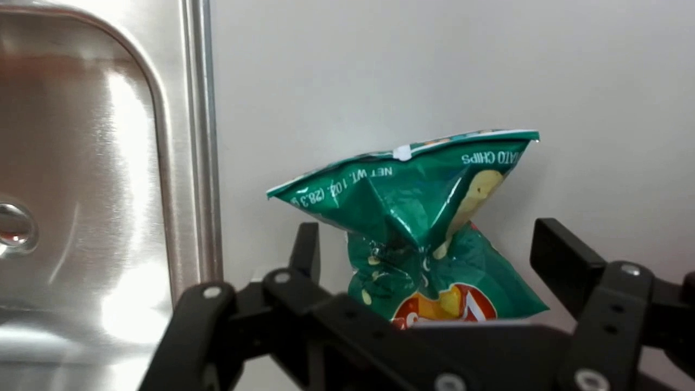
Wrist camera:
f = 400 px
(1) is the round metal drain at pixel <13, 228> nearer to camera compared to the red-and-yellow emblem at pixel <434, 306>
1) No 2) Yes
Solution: 1) No
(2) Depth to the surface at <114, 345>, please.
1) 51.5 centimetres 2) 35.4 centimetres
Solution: 2) 35.4 centimetres
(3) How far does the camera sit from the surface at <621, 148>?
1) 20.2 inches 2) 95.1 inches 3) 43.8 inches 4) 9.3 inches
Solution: 4) 9.3 inches
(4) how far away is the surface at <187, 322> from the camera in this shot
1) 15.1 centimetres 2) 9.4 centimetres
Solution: 2) 9.4 centimetres
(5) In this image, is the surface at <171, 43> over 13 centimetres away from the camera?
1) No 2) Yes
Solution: 2) Yes
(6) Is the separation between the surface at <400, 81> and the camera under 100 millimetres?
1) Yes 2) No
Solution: 2) No
